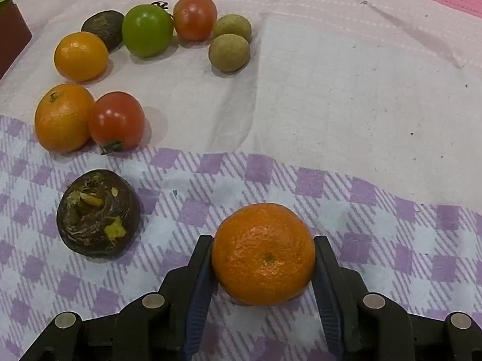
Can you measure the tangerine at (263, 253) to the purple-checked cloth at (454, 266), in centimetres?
Around 9.6 cm.
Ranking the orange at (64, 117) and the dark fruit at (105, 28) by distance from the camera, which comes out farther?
The dark fruit.
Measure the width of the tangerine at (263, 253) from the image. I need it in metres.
Around 0.037 m.
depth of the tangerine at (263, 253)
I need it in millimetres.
Around 97 mm.
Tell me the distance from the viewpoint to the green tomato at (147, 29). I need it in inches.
Around 6.5 in.
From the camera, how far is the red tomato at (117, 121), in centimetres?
Around 13.2 cm.
